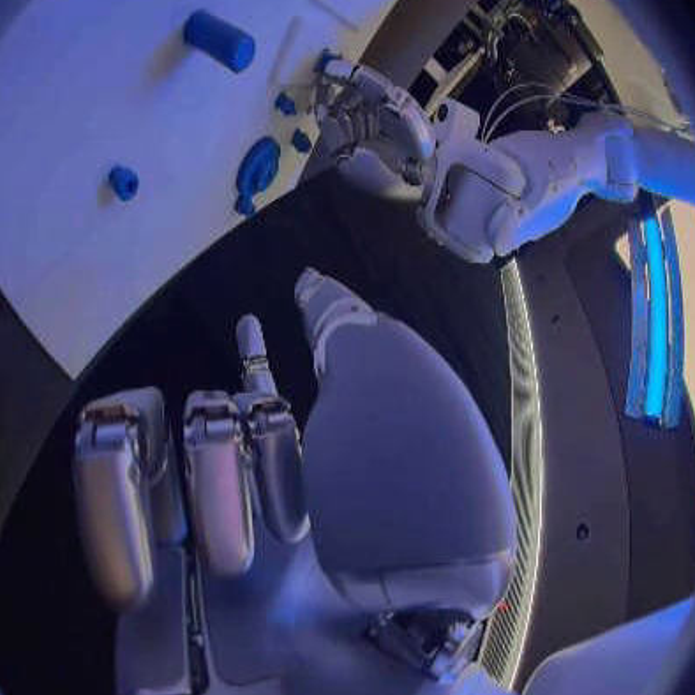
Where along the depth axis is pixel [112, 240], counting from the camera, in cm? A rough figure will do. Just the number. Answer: 10
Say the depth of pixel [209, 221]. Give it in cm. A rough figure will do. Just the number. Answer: 21
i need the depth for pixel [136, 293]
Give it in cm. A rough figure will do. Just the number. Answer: 16
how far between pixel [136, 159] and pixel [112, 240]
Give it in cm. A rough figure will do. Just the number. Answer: 5
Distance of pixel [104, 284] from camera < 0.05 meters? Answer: no
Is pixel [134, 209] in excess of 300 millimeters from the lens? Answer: no
